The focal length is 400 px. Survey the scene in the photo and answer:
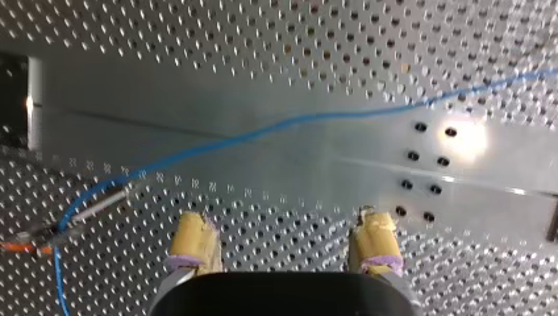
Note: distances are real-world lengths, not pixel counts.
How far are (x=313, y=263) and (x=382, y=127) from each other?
16.9 cm

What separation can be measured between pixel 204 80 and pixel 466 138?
27.7 centimetres

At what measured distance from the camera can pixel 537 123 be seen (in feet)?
1.31

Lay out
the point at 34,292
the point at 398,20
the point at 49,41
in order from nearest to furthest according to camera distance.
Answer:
the point at 398,20, the point at 49,41, the point at 34,292

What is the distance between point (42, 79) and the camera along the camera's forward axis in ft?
1.40

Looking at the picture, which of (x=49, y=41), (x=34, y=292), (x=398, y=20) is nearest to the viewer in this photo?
(x=398, y=20)

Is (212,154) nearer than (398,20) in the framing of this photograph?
No

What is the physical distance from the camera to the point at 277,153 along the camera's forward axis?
42.5cm

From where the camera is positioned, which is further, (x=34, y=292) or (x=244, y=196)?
(x=34, y=292)

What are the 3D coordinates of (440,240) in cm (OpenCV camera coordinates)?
(17.3, 7.7, 43.1)

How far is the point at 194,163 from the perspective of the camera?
43.5 centimetres

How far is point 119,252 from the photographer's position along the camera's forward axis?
46.2 centimetres

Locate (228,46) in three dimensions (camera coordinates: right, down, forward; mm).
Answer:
(-53, -125, 406)

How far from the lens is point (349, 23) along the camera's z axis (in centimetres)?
39.2

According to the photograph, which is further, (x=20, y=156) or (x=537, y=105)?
(x=20, y=156)

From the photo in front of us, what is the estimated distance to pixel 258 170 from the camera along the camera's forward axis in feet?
1.41

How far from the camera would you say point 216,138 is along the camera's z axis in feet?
1.40

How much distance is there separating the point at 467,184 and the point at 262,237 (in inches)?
8.92

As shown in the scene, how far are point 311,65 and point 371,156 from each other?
0.372ft

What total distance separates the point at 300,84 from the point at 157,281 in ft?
0.92

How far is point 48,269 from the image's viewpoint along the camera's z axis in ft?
1.56

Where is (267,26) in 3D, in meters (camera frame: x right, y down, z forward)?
(-0.013, -0.143, 0.399)

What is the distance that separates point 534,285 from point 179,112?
428mm
